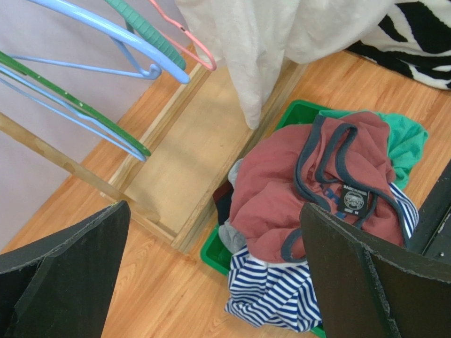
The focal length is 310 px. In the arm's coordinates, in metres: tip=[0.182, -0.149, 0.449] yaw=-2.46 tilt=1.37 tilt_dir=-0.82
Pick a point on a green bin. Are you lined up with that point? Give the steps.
Green bin: at (213, 256)
Spot straight below the gripper: (283, 287)
Offset right in the picture ≈ -0.129 m
Offset up in the picture ≈ 0.066 m
Picture right, in the arm's axes = (cos(yaw), sin(yaw)) = (cos(-2.46), sin(-2.46)) = (-0.777, -0.630)
Picture up, in the arm's axes = (-sin(yaw), cos(yaw)) = (0.630, -0.777)
Move = offset right × picture right + offset up × picture up = -0.129 × (-0.777, -0.630) + 0.066 × (0.630, -0.777) = (0.142, 0.030) m
New position = tip + move = (0.182, -0.149) + (0.142, 0.030) = (0.324, -0.119) m
Distance to move = √(0.142² + 0.030²) = 0.145 m
Lined up (within 0.02 m)? 0.145 ≥ 0.02, so no
